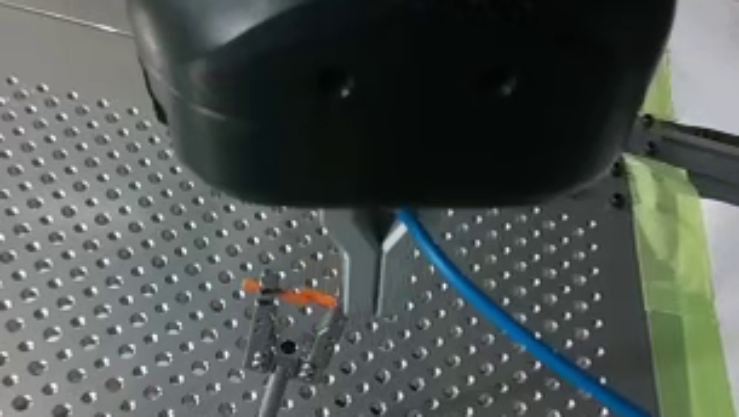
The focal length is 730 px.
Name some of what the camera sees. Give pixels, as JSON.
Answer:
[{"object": "blue cable", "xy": [575, 379]}, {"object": "orange-tabbed fork clip", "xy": [287, 335]}]

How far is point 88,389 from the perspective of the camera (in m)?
0.367

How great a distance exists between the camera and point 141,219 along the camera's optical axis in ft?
1.435

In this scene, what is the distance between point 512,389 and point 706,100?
341 mm

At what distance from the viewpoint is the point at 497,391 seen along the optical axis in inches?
16.61

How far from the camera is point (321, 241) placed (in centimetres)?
45.7

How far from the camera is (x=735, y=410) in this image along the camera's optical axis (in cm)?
45.1

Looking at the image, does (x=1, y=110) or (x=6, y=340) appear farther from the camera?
(x=1, y=110)

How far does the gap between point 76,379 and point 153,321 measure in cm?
5.1

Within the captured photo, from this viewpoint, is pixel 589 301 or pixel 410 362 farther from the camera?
pixel 589 301

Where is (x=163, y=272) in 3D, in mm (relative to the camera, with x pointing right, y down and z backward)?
(-119, 37, -418)

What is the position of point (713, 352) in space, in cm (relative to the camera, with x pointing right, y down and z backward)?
(21.5, 9.1, -47.4)

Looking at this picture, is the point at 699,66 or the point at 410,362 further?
the point at 699,66

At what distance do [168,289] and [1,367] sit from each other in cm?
9.5

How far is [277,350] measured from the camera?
0.898 ft

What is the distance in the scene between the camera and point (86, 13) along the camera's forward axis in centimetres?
53.3

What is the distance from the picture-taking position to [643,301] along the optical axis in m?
0.487

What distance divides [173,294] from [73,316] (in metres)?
0.055
